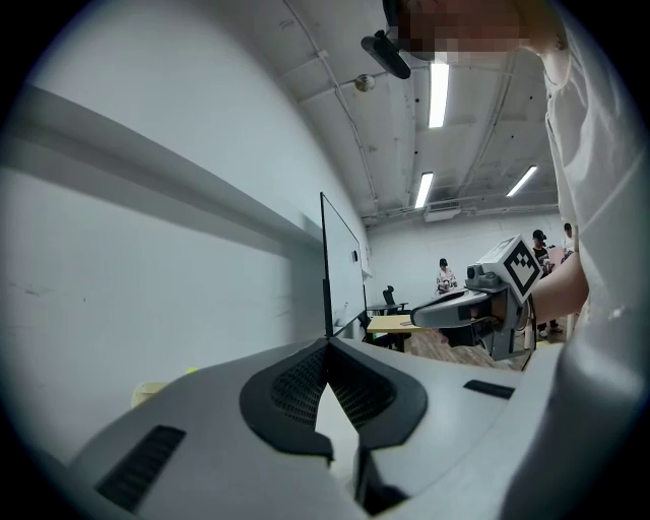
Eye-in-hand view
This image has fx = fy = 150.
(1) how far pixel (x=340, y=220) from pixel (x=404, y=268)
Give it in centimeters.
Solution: Estimated: 381.7 centimeters.
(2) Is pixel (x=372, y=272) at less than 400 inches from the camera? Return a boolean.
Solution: true
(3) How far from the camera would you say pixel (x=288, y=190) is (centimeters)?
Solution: Close to 93.1 centimeters.
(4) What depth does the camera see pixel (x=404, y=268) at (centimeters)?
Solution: About 433.8 centimeters.
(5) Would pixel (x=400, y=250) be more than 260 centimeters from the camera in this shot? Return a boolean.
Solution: true
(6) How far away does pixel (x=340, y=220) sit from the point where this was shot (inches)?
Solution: Estimated at 52.7 inches.
